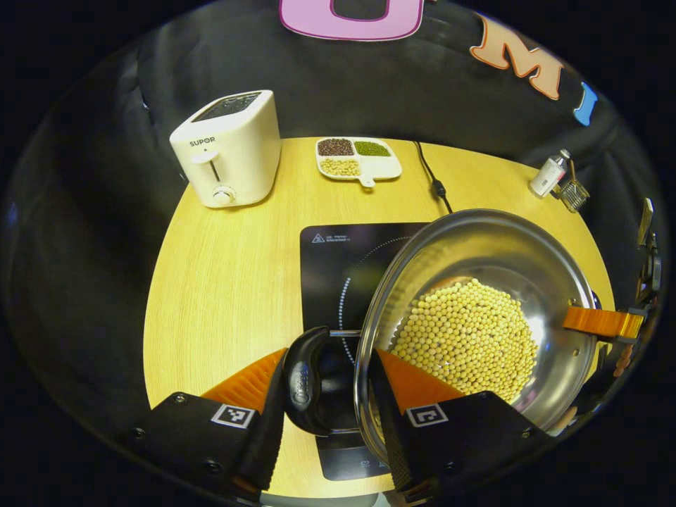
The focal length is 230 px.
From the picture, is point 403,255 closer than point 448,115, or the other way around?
point 403,255

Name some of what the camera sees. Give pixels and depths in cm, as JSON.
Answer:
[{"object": "pot", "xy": [479, 317], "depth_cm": 18.4}, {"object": "induction cooktop", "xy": [334, 267], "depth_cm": 22.7}]

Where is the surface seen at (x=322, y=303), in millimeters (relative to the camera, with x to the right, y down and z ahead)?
(-14, 54, 209)

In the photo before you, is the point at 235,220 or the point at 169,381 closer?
the point at 169,381

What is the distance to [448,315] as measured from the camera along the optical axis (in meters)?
0.185

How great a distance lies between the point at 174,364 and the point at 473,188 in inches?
24.65

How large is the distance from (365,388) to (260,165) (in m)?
0.322

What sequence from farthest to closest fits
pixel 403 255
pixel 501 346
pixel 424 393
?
pixel 501 346, pixel 403 255, pixel 424 393

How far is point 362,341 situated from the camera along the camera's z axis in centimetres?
11.9

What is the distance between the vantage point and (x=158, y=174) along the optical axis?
0.436 meters

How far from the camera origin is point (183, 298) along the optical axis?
0.238m

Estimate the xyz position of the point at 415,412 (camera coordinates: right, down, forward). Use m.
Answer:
(0.030, 0.068, 0.060)

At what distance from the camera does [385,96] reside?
0.382 meters

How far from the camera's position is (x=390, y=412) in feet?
0.230

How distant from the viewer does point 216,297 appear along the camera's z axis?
245 millimetres

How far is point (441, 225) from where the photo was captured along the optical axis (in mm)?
157

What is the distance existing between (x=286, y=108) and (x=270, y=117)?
0.141 metres

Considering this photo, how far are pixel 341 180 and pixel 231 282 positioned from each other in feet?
0.871
